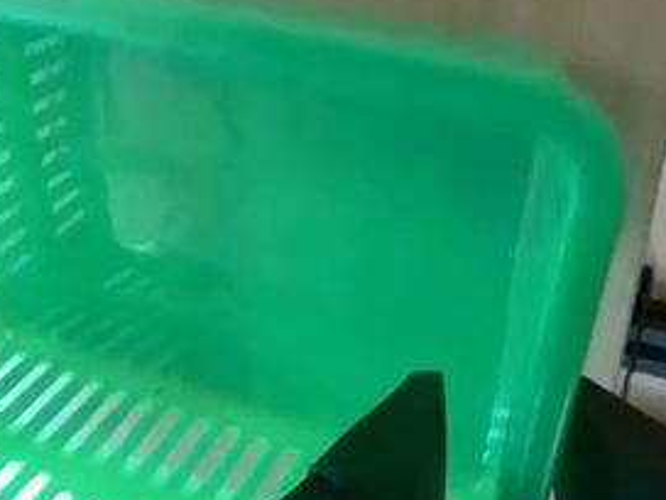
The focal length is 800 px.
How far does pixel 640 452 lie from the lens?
0.075m

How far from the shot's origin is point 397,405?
92 mm

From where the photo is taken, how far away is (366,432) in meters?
0.083

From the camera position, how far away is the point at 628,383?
0.950 ft

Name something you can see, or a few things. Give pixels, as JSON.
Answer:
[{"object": "green basket", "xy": [140, 292]}]

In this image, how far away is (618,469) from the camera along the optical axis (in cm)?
7.4

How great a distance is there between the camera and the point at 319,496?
0.069 meters
